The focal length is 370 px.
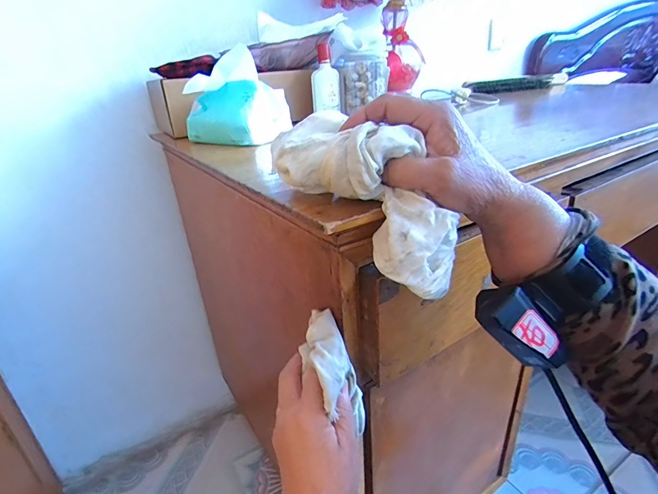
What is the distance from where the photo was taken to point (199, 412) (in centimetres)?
104.3

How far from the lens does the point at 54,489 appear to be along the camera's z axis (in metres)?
0.842

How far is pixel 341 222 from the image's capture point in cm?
25.3

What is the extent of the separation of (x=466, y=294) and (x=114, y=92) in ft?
2.480

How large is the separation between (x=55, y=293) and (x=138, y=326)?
0.649 feet

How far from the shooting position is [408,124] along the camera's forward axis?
10.17 inches

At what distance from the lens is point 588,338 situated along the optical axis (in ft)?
0.861

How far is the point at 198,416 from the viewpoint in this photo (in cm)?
103.8

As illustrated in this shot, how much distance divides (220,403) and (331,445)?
0.920 metres

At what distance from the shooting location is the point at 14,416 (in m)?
0.764

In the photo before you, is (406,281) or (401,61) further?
(401,61)

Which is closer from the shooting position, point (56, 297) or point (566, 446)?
point (56, 297)

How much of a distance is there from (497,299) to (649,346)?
10.0 cm

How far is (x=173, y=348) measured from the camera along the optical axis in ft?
3.238

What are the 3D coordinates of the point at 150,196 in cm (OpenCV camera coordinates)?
(-40.4, -11.3, 84.1)

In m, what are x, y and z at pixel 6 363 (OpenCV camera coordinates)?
(-0.676, 0.244, 0.770)

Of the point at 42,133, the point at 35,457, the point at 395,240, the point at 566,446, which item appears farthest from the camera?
the point at 566,446

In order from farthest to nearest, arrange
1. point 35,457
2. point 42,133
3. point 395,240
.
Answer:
1. point 35,457
2. point 42,133
3. point 395,240

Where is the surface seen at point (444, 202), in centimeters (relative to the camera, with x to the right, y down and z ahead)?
(8.0, -3.0, 25.7)

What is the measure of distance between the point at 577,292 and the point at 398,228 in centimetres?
13.1

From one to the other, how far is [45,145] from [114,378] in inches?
22.23

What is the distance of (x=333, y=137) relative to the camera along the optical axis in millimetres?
264
